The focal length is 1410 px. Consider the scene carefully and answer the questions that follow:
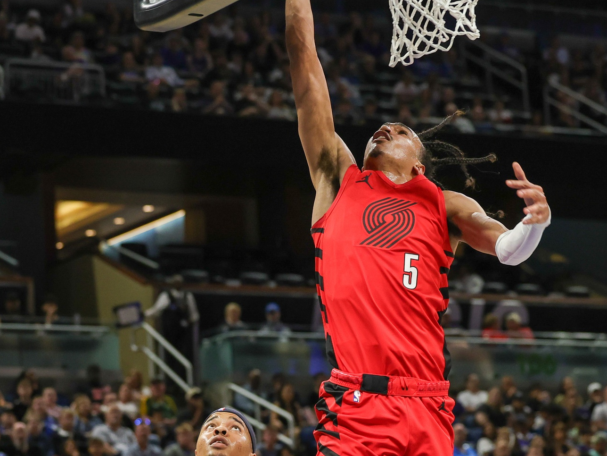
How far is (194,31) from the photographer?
22522 mm

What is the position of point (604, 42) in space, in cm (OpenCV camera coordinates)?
(578, -355, 2689)

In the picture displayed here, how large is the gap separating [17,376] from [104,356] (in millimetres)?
1193

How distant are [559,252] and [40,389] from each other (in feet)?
46.8

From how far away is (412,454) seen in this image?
15.6 feet

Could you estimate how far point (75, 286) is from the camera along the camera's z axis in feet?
73.0

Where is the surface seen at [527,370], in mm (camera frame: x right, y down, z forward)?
(2790, 1774, 17553)

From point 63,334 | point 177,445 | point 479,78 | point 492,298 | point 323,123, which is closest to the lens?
point 323,123

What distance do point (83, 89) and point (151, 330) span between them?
14.0 ft

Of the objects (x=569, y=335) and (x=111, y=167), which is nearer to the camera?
(x=569, y=335)

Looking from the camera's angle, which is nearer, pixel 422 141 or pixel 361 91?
pixel 422 141

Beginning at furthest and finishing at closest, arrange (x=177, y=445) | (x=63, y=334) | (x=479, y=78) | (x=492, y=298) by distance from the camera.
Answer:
(x=479, y=78), (x=492, y=298), (x=63, y=334), (x=177, y=445)

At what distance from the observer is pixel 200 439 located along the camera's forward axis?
5.00 metres

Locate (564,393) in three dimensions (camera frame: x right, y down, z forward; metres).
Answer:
(3.15, 2.00, 17.04)

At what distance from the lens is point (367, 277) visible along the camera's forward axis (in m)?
4.89

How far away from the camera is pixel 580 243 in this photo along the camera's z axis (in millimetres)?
27034

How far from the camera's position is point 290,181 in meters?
24.5

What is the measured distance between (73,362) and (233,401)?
1.87m

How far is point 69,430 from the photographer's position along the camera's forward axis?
13538mm

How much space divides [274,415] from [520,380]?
160 inches

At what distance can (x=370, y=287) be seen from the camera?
488cm

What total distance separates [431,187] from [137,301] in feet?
49.7
